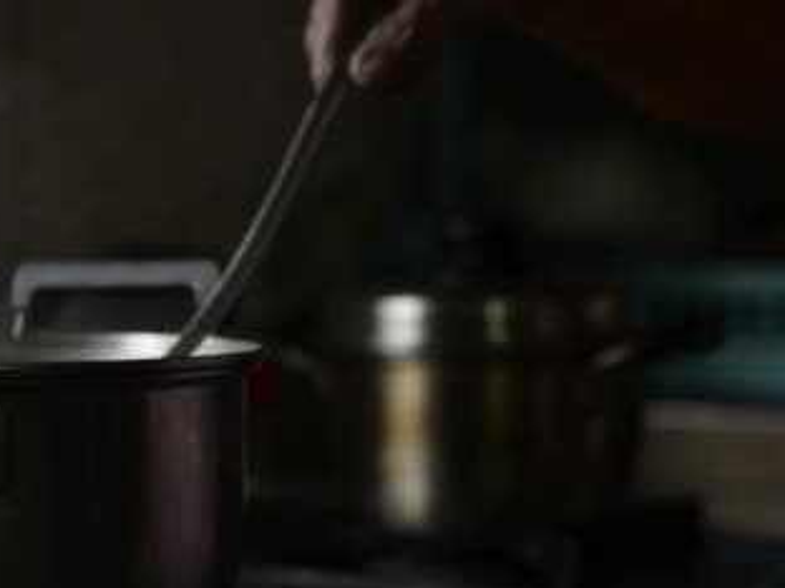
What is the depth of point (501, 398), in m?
1.35
